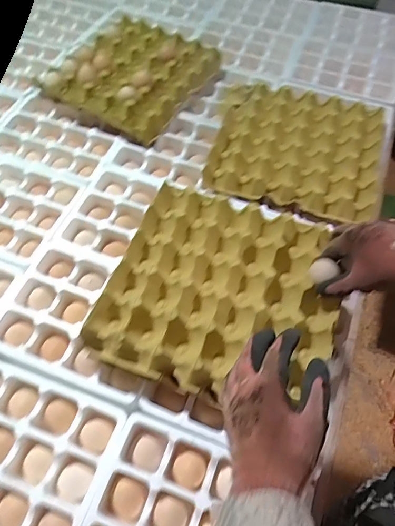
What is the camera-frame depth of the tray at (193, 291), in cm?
52.3
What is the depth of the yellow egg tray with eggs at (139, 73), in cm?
85.0
